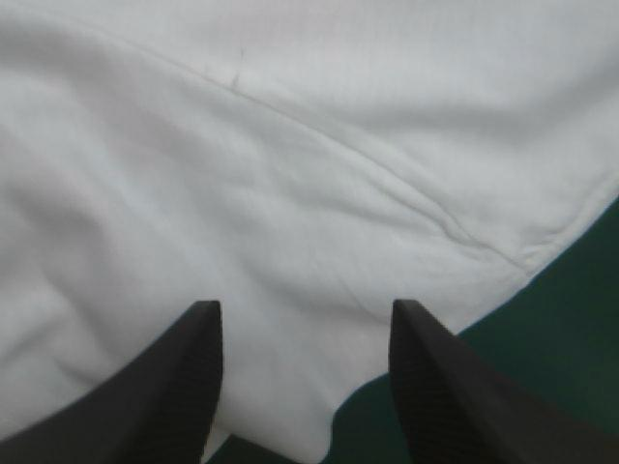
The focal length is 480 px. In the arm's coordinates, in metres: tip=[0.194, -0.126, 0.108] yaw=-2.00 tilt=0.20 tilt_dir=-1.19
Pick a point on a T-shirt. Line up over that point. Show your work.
T-shirt: pixel (290, 145)
Where the gripper would land: (295, 281)
Gap right in the picture ≈ 0.001 m
Gap up in the picture ≈ 0.043 m
Picture right, in the arm's axes = (cos(yaw), sin(yaw)) = (cos(-2.00), sin(-2.00)) = (-0.416, -0.909)
Picture up, in the arm's axes = (-sin(yaw), cos(yaw)) = (0.909, -0.416)
Move = gap right × picture right + gap up × picture up = 0.001 × (-0.416, -0.909) + 0.043 × (0.909, -0.416) = (0.039, -0.019) m
New position = tip + move = (0.194, -0.126) + (0.039, -0.019) = (0.233, -0.145) m
Length of the move = √(0.039² + (-0.019)²) = 0.043 m
Lined up before moving (within 0.02 m)? 0.043 ≥ 0.02, so no
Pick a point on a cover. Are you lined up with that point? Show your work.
Cover: pixel (474, 275)
Where the gripper would land: (295, 281)
Gap right in the picture ≈ 0.060 m
Gap up in the picture ≈ -0.002 m
Picture right, in the arm's axes = (cos(yaw), sin(yaw)) = (cos(-2.00), sin(-2.00)) = (-0.416, -0.909)
Picture up, in the arm's axes = (-sin(yaw), cos(yaw)) = (0.909, -0.416)
Move = gap right × picture right + gap up × picture up = 0.060 × (-0.416, -0.909) + (-0.002) × (0.909, -0.416) = (-0.027, -0.054) m
New position = tip + move = (0.194, -0.126) + (-0.027, -0.054) = (0.167, -0.180) m
Length of the move = √((-0.027)² + (-0.054)²) = 0.060 m
Lined up (within 0.02 m)? 0.060 ≥ 0.02, so no
